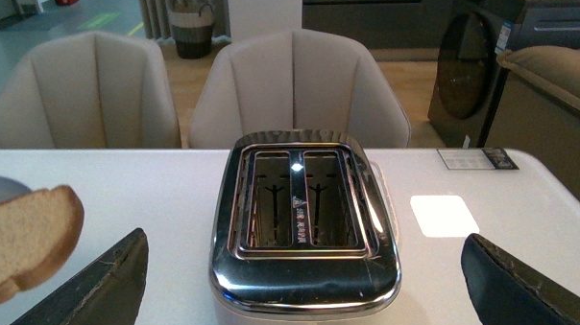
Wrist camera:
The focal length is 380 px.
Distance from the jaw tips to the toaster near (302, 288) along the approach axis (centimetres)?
Approx. 11.1 centimetres.

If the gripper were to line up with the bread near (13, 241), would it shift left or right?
Left.

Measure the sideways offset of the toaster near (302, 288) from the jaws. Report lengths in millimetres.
Right 13 millimetres.

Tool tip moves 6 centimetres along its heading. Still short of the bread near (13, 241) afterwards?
Yes.

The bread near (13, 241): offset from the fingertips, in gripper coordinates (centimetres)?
Left 18.0 centimetres, down 10.3 centimetres and forward 11.3 centimetres.

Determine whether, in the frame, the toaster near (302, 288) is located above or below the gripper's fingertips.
Below.

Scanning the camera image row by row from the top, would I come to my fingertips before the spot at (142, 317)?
Yes.

